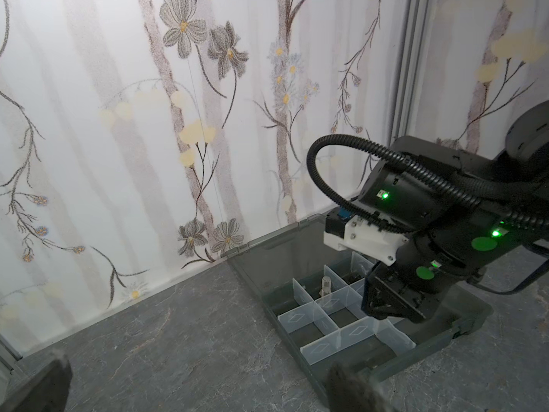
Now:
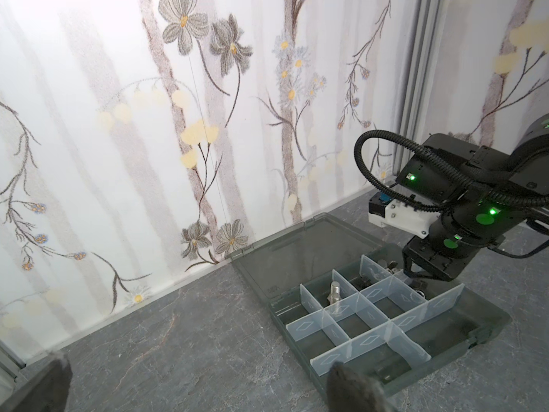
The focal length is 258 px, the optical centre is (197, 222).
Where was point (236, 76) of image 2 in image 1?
[233, 80]
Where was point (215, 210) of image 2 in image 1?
[212, 208]
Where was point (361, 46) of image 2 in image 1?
[352, 54]
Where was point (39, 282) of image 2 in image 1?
[38, 274]
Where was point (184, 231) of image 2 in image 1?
[182, 228]
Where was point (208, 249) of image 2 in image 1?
[204, 247]
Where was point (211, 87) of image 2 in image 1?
[209, 89]
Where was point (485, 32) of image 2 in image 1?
[468, 43]
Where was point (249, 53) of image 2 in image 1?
[245, 58]
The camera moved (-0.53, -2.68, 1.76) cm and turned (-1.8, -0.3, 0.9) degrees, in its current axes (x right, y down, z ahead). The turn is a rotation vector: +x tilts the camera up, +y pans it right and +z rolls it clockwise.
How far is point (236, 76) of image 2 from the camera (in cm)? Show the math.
Match in image 1: (233, 80)
Lens distortion: small, but non-square pixels can throw off triangulation
Depth ≈ 55.0 cm
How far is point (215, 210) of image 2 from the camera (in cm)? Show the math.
Match in image 1: (212, 208)
Lens distortion: small
Without the rotation = (212, 208) rotated by (1.8, 0.3, -0.9) degrees = (213, 200)
Shift in y = 200 − 210 = -10 px
Pixels from centre = 200 − 222 = -22 px
Depth = (focal length × move down − pixels from centre × move ahead) ÷ shift = (258 × (-2.68) − (-22) × 1.76) ÷ (-10) = (-691.44 − (-38.72)) ÷ (-10) = -652.72 ÷ (-10) = 65.3 cm
